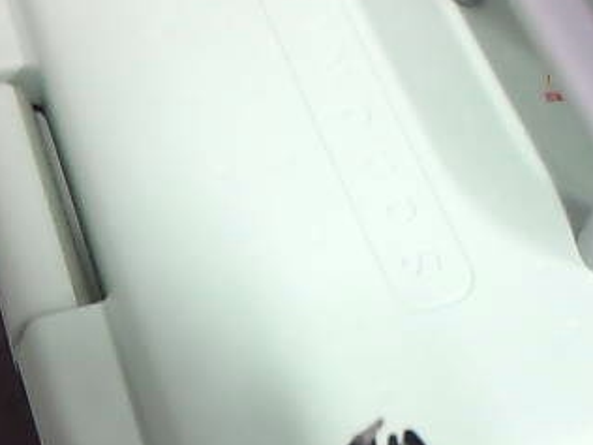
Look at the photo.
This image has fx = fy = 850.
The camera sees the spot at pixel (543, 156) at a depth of 0.27 meters.
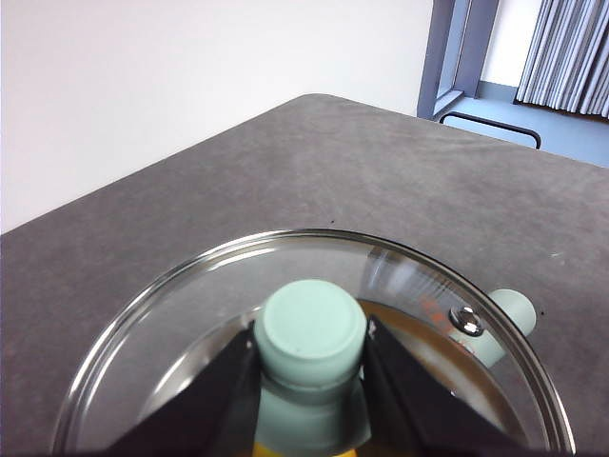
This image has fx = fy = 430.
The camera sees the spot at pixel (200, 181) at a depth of 0.60 meters.
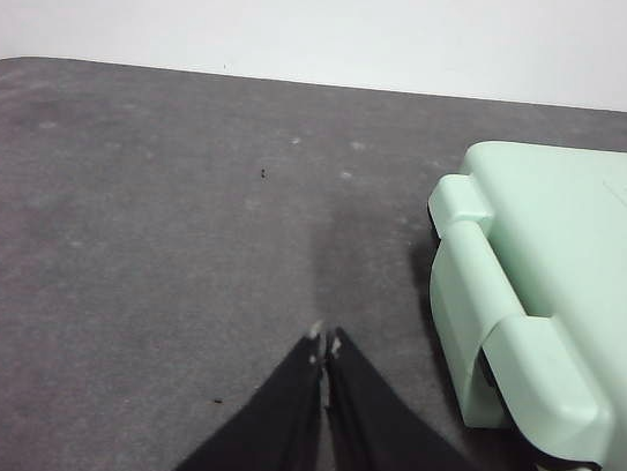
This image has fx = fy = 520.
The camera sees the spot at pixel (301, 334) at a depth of 0.30 meters.
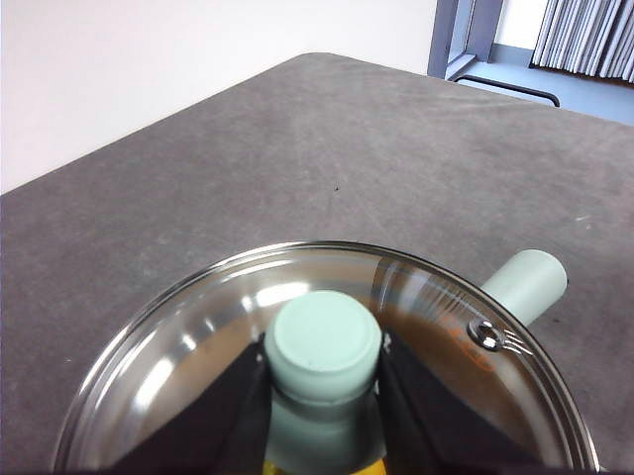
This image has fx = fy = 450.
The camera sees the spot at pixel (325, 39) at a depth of 0.88 meters.
